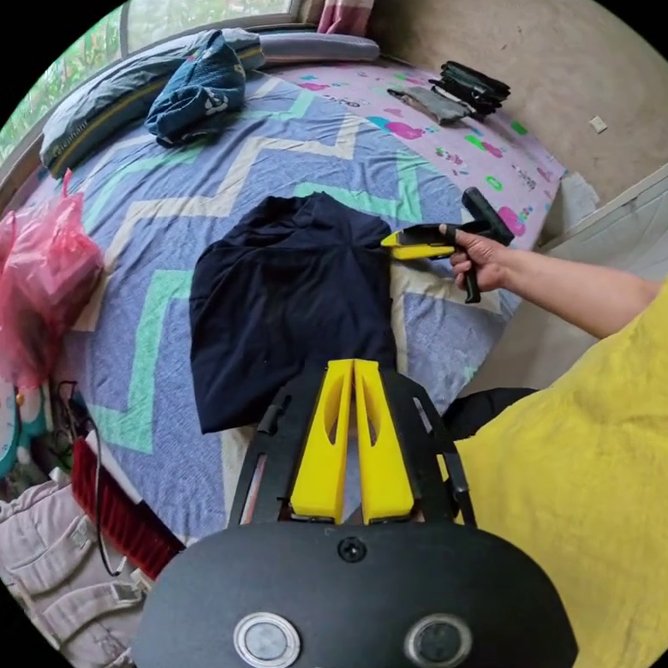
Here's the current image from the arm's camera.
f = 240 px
**i need the depth for pixel (303,266)
Round it. Write numbers in words.**
fourteen inches

**Please report the distance between the lens and pixel (478,241). Round it. Write numbers in words.**
twelve inches

**Tell me how far into the scene pixel (208,426) sits, measured from the camera. Round it. Write numbers in words.**
ten inches

**Compute the depth of pixel (275,174) in camera coordinates. Round it. Write numbers in words.**
eighteen inches

**Estimate depth: pixel (405,182). Round it. Write numbers in words.**
twenty inches

**Not the pixel distance, the real one: how far is pixel (405,182) from pixel (208,426)? Round it. Write numbers in words.**
twenty-four inches

**Need depth of pixel (175,297) from the camera. Round it. Write numbers in words.**
fourteen inches

**Give the depth of pixel (189,263) relative to the camera. Round it. Write numbers in words.**
fifteen inches

